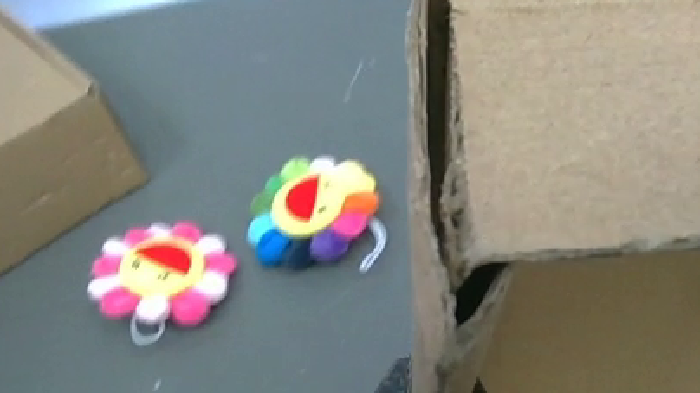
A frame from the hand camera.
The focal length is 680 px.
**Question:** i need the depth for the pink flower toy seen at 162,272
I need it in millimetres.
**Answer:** 324

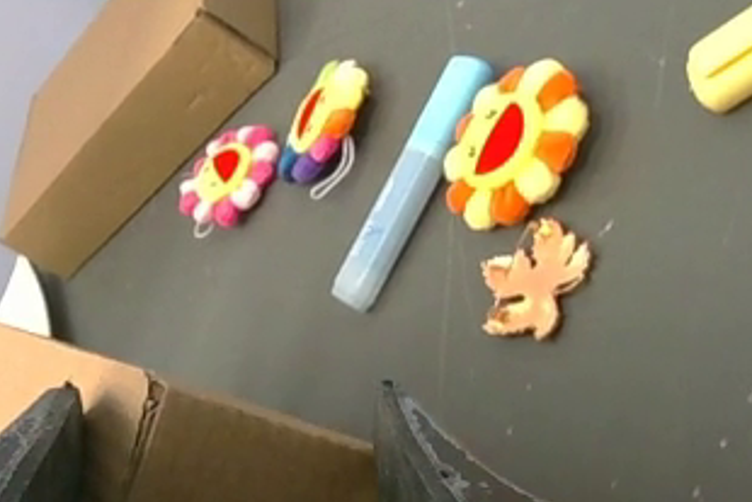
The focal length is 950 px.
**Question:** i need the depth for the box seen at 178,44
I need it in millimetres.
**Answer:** 584

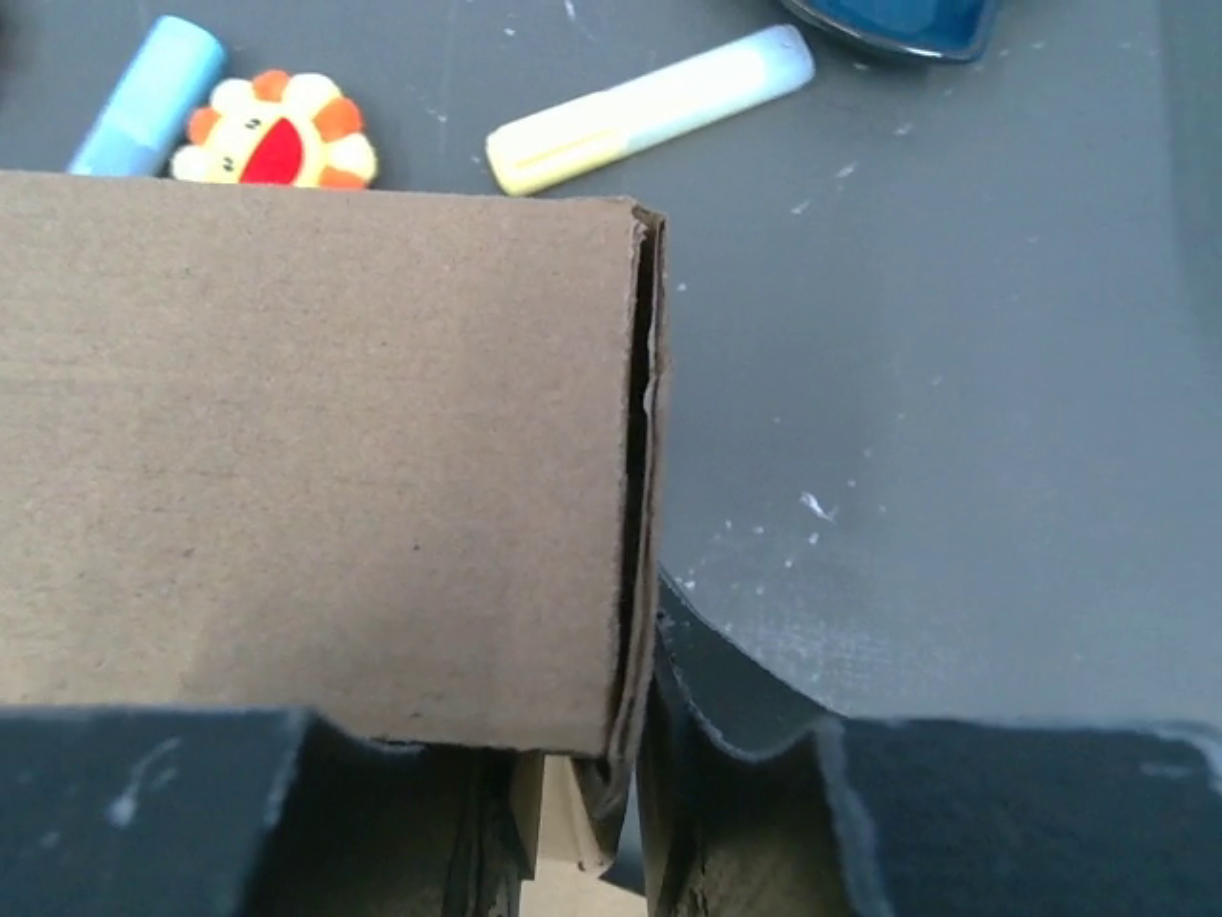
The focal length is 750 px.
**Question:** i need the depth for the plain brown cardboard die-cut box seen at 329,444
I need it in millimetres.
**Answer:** 74

